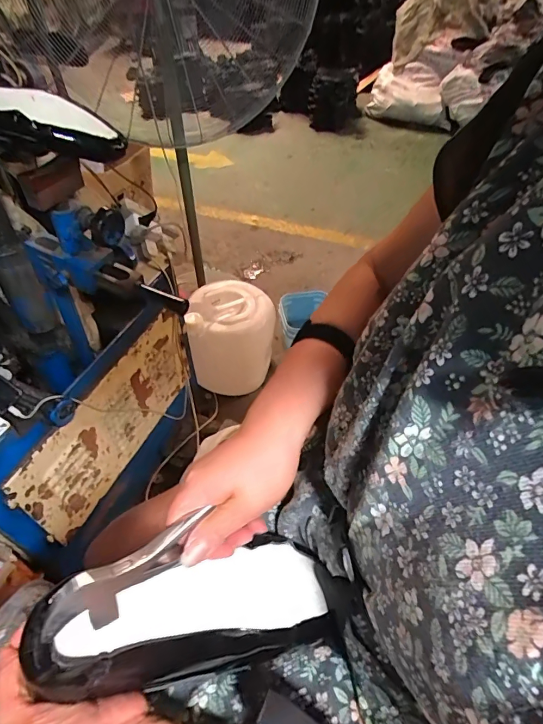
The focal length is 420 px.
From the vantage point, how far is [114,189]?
1245 mm

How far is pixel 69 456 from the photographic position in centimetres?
88.8

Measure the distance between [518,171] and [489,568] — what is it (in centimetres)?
19.1

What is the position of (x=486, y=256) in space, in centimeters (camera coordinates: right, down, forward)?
(9.9, -4.9, 19.6)

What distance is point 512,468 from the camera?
17.7cm

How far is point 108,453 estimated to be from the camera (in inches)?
40.23

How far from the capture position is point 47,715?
0.266 meters

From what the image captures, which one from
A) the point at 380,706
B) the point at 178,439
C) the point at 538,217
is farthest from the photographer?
the point at 178,439

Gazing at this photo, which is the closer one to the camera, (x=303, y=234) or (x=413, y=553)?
(x=413, y=553)

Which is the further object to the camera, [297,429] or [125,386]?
[125,386]

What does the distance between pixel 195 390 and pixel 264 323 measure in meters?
0.348

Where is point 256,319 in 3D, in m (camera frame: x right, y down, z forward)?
(-0.050, -0.142, 1.406)

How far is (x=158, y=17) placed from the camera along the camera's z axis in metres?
1.119

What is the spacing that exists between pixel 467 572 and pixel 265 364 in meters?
1.370

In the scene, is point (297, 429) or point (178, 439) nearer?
point (297, 429)

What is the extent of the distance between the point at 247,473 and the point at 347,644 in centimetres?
16.4

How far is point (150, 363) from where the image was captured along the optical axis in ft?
3.539

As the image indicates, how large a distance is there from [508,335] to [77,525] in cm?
104.9

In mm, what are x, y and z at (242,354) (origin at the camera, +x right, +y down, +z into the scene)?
(-101, -25, 1464)

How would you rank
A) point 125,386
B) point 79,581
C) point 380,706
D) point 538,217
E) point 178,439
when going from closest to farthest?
point 538,217
point 79,581
point 380,706
point 125,386
point 178,439

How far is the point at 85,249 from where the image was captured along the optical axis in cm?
63.1

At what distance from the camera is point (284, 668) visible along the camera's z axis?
1.161ft

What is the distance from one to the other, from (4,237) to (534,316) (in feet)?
2.570
